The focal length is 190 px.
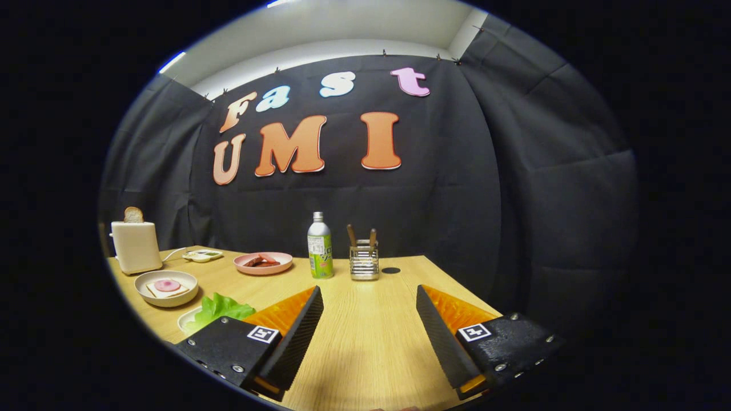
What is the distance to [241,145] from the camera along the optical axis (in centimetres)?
79.0

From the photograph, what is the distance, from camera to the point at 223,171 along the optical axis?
0.80 metres

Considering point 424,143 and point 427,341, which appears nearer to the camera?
point 427,341

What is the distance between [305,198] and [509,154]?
0.88 m

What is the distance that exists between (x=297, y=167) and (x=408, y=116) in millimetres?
569

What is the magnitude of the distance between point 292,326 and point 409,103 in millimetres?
974

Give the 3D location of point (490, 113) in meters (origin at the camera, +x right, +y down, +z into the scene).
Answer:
(0.539, -0.514, 0.604)

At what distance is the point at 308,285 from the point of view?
0.38 meters

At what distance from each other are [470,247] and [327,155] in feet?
2.48

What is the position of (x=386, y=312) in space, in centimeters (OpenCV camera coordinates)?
(2.5, 18.5, 26.3)

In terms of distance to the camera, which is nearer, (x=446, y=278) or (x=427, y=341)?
(x=427, y=341)

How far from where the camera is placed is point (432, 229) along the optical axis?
748 mm

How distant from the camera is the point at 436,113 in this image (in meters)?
0.73

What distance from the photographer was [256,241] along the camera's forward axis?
787 mm

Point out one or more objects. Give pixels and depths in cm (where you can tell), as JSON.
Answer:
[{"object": "leafy greens", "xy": [220, 308]}, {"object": "drink bottle", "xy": [320, 245], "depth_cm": 45.0}, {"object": "wire utensil holder", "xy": [364, 261]}, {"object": "shallow white tray", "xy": [187, 319]}, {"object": "small white dish", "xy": [202, 256]}, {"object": "toaster", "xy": [136, 246]}]

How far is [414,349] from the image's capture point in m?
0.16

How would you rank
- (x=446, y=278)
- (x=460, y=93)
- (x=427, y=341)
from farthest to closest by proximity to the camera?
(x=460, y=93), (x=446, y=278), (x=427, y=341)

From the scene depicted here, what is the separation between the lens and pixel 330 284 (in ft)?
1.30
